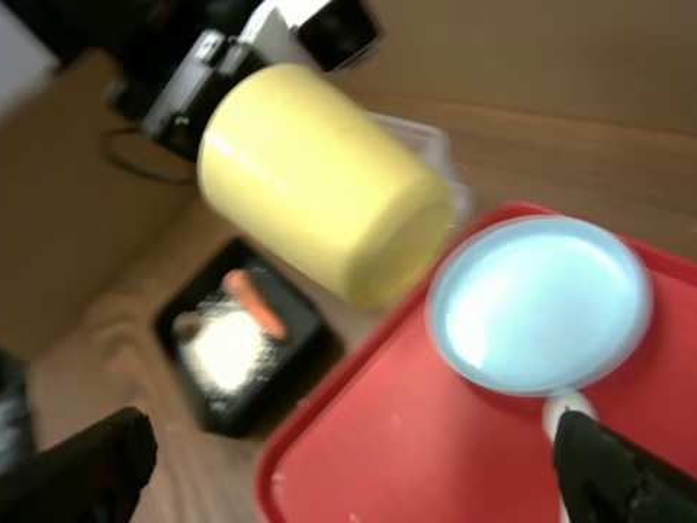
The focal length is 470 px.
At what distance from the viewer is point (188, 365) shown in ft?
2.07

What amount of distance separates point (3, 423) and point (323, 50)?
2036 mm

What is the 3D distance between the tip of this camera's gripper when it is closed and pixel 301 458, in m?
0.40

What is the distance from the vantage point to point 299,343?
1.651 ft

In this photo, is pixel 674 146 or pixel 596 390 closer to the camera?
pixel 596 390

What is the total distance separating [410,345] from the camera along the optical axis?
475 mm

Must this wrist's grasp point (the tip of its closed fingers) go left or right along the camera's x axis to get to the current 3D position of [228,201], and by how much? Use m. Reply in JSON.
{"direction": "left", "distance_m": 0.045}

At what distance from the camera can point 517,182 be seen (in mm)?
535

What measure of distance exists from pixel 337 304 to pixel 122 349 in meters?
0.40

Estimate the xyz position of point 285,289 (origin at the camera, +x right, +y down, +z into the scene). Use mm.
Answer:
(-83, 37, 623)

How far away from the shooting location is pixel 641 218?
17.01 inches

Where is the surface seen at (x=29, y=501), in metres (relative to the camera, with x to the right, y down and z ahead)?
(-0.041, 0.031, 0.061)

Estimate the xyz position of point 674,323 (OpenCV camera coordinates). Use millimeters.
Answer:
(255, 48, 365)

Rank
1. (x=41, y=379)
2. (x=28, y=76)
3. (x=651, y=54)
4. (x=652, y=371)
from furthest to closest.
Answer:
1. (x=41, y=379)
2. (x=651, y=54)
3. (x=652, y=371)
4. (x=28, y=76)

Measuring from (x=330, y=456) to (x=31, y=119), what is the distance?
0.68 meters

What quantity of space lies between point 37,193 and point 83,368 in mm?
295

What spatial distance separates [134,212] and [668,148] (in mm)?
829

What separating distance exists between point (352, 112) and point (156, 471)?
537mm

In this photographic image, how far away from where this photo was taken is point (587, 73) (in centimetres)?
48.2

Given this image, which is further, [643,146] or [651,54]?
[643,146]

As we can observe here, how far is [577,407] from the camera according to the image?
0.35 meters

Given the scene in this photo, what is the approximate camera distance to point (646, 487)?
6.6 centimetres

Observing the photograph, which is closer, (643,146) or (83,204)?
(643,146)

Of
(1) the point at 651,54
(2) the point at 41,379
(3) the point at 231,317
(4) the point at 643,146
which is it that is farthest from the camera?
(2) the point at 41,379

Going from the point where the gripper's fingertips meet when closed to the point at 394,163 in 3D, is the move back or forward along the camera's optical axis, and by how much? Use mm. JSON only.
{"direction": "forward", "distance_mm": 63}

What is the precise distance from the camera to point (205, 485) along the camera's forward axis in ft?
1.66

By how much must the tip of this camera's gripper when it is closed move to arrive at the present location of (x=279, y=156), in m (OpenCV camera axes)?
(-0.024, -0.071, 0.067)
